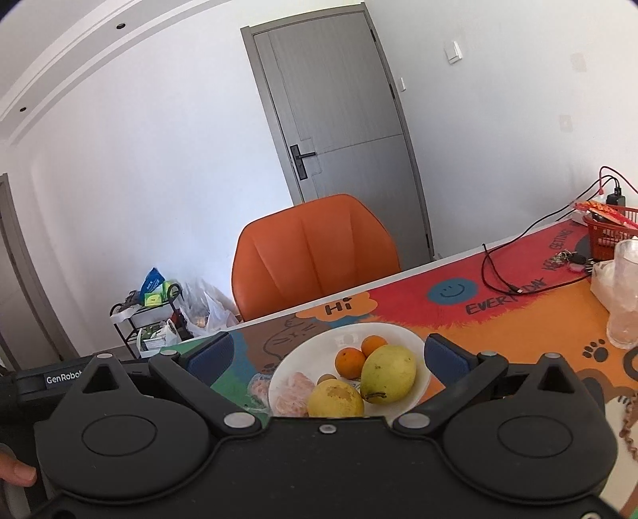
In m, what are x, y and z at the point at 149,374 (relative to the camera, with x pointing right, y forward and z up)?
(-0.055, 0.075, -0.034)

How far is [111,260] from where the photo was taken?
1.881 meters

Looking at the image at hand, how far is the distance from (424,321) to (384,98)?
178.0 cm

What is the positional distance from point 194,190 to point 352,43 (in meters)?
1.462

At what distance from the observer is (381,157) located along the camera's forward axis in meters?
1.885

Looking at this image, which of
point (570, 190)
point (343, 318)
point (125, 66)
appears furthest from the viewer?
point (125, 66)

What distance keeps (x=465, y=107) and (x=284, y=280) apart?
1.058 meters

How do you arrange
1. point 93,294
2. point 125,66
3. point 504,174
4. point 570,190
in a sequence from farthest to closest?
point 93,294
point 125,66
point 504,174
point 570,190

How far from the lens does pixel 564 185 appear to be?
684 millimetres

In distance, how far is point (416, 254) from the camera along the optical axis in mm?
2138

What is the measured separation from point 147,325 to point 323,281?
1793mm

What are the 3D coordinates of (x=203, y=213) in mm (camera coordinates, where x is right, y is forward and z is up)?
(-844, 1872, 337)

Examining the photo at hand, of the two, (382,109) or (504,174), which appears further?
(382,109)

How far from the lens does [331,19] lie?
4.994ft

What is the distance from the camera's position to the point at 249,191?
6.127 feet

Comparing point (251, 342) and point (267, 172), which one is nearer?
point (251, 342)

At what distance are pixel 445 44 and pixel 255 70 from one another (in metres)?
1.209

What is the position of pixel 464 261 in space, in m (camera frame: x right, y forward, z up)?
(0.291, 0.591, 0.004)

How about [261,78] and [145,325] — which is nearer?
[261,78]

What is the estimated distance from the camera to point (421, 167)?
184.6 centimetres

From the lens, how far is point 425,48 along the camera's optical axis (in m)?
1.137

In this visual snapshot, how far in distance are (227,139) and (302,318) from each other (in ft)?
5.212

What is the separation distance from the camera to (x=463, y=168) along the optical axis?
130.8 centimetres
